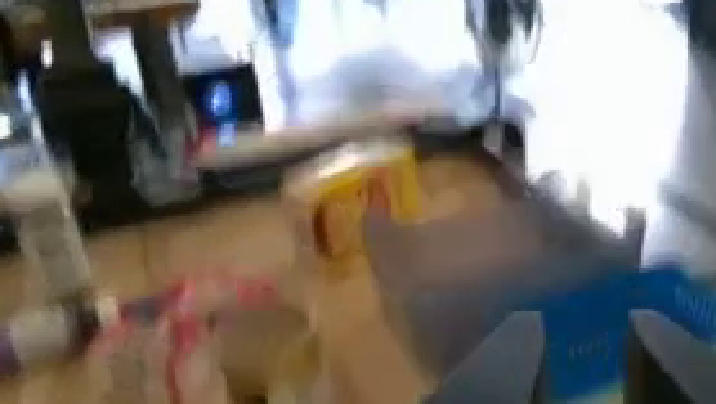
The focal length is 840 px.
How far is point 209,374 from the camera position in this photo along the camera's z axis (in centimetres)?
62.0

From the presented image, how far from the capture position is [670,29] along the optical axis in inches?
152.85

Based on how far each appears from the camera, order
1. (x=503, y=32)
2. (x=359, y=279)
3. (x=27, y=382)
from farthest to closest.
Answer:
(x=503, y=32), (x=359, y=279), (x=27, y=382)

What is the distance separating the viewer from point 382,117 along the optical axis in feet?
3.388

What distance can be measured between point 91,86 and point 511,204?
1.305ft

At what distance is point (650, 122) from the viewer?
2.988m

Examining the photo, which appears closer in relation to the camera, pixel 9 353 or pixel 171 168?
pixel 9 353

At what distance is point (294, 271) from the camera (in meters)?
0.758

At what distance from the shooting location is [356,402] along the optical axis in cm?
58.7

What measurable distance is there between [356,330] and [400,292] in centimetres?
10.4

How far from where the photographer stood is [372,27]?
412.9 centimetres

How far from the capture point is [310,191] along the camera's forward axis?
28.79 inches

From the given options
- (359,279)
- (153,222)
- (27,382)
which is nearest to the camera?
(27,382)

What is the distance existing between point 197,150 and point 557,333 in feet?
1.762

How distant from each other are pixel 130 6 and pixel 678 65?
99.59 inches

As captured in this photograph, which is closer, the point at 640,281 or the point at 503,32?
the point at 640,281

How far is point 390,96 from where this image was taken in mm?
3368

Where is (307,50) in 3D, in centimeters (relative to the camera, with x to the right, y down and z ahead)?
(-20.7, -69.2, 395.2)

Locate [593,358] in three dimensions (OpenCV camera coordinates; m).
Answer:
(0.170, 0.114, 0.585)

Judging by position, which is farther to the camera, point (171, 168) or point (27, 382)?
point (171, 168)

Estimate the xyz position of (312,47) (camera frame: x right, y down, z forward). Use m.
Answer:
(-0.185, -0.709, 3.974)

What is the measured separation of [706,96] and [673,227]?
3.520 feet

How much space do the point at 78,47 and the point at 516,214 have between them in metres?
0.443
